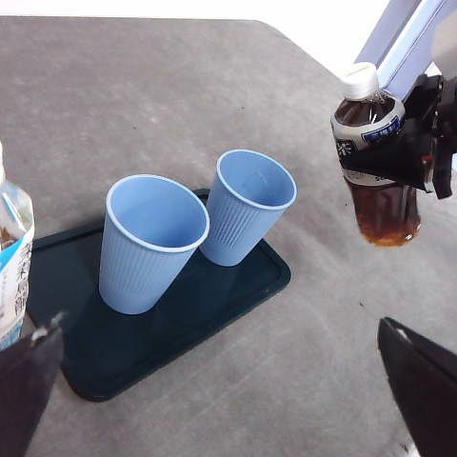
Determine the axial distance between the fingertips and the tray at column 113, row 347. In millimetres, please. To be level with the tray at column 113, row 347, the gripper must still advance 205 millimetres.
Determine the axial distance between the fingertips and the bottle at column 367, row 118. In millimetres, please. To be level with the bottle at column 367, row 118, the gripper must still advance 318 millimetres.
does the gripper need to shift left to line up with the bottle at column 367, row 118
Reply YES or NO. NO
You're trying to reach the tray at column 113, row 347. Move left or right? The tray at column 113, row 347 is positioned to the gripper's left.
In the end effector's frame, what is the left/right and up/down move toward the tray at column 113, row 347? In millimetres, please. The sideways and vertical offset from the gripper's axis to the tray at column 113, row 347 is 93 millimetres left and 153 millimetres down.
